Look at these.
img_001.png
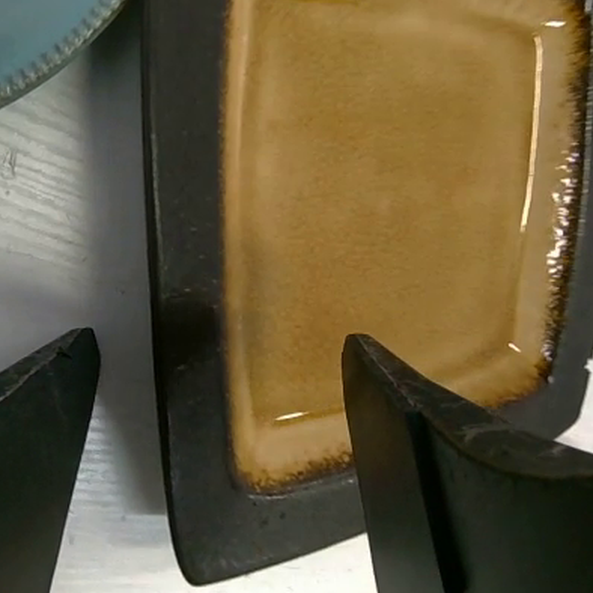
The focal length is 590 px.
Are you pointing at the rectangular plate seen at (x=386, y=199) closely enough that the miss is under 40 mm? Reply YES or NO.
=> NO
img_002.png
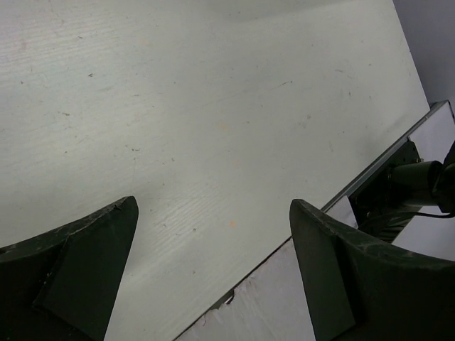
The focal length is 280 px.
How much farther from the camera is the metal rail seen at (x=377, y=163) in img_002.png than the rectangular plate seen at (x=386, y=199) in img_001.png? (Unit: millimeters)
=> 218 mm
